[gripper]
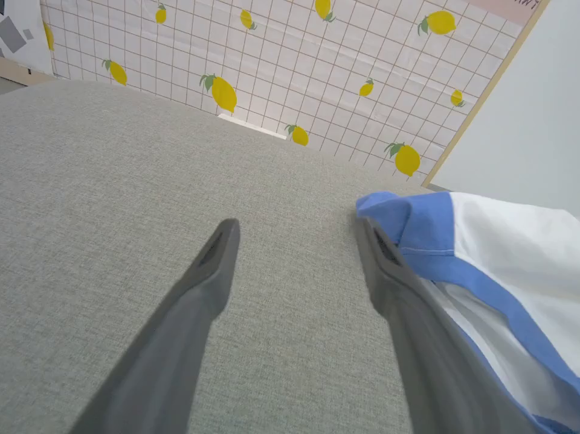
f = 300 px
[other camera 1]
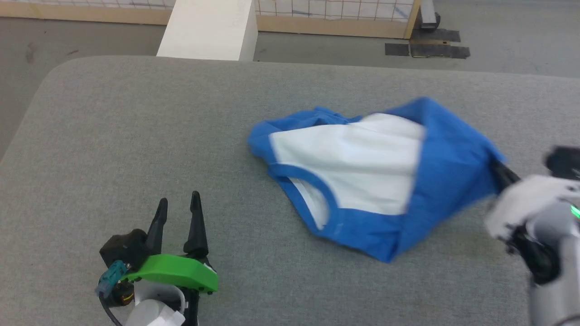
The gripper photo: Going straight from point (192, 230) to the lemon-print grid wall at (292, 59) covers 28.0 inches.
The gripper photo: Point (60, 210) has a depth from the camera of 8.1 inches.
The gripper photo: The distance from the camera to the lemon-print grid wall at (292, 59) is 30.7 inches.
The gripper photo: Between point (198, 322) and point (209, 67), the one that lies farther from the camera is point (209, 67).
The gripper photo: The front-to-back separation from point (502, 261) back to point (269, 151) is 5.8 inches.
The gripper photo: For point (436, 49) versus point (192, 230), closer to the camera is point (192, 230).
